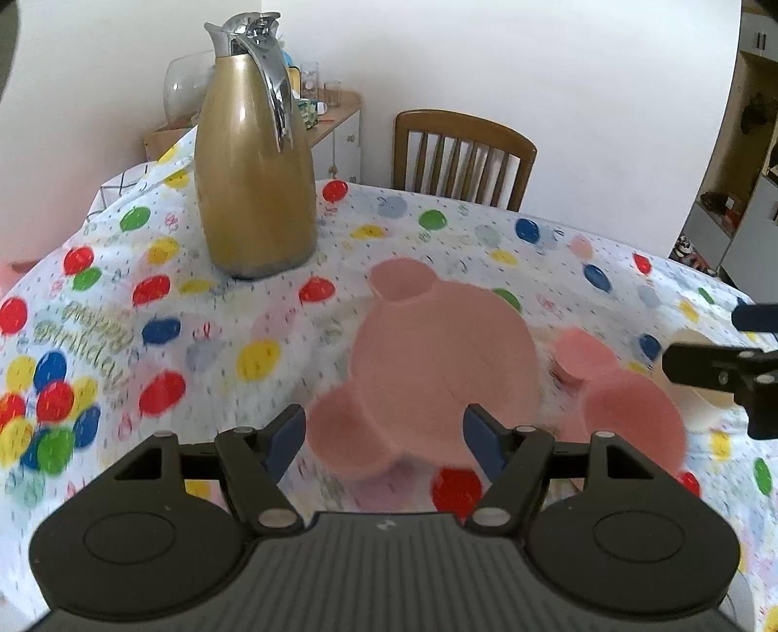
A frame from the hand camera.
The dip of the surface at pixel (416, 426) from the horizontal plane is 24 degrees.
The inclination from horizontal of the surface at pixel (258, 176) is 89 degrees.
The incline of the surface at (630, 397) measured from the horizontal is 41 degrees.
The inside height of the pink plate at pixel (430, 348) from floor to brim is 1.0 in.
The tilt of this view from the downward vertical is 45 degrees.
